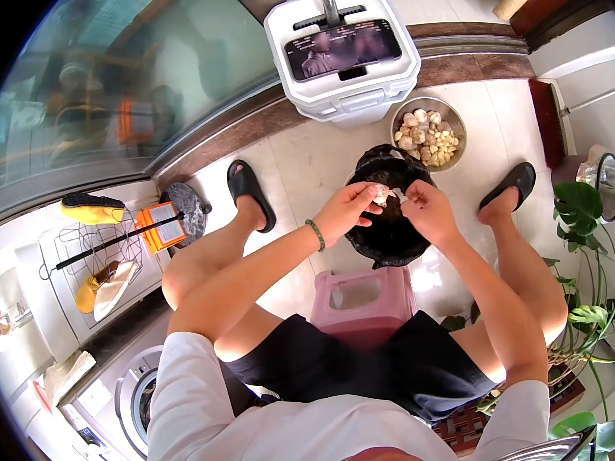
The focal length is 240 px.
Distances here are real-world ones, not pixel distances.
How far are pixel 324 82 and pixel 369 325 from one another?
0.507m

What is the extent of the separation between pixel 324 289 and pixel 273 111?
61.6cm

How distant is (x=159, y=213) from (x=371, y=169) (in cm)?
79.1

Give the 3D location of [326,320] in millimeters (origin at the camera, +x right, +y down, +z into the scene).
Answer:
(48, 238, 596)

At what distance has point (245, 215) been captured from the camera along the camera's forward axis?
72.5cm

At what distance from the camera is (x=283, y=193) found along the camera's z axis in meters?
0.817

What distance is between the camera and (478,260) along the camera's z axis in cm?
28.4

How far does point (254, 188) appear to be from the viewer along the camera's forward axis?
0.817 metres

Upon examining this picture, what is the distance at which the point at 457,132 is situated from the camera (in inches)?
22.98

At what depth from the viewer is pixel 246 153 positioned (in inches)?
32.39

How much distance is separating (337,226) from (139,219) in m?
0.865

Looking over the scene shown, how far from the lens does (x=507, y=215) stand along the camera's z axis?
0.513 meters

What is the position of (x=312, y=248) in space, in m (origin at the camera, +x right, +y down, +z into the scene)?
(0.008, 0.027, 0.360)

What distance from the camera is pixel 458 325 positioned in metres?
0.743

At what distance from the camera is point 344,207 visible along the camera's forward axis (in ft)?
1.175

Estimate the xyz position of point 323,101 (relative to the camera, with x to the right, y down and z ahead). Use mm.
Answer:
(19, -180, 294)

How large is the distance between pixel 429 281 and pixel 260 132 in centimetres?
101.7

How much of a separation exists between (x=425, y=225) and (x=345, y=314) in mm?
367
